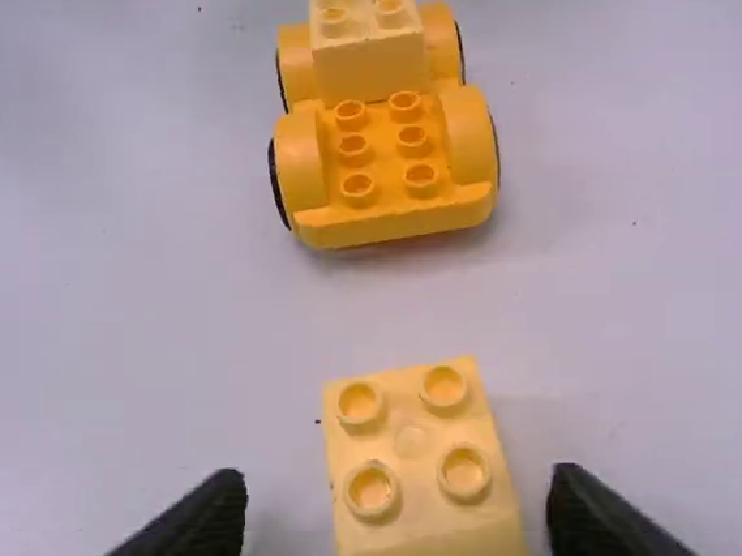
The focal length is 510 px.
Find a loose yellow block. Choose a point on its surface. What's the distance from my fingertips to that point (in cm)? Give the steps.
Where the fingertips would meet: at (400, 495), depth ~ 9.5 cm
Loose yellow block: at (423, 484), depth ~ 8.9 cm
Ahead = object depth - fingertip depth = 8.9 - 9.5 = -0.6 cm
Right of the fingertips ~ 0.4 cm
Down from the fingertips ~ -0.4 cm
Straight-line distance = sqrt(ahead**2 + right**2 + down**2) = sqrt((-0.6)**2 + 0.4**2 + (-0.4)**2) = 0.8 cm
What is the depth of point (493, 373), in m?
0.122
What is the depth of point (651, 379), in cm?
11.7
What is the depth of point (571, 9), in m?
0.212
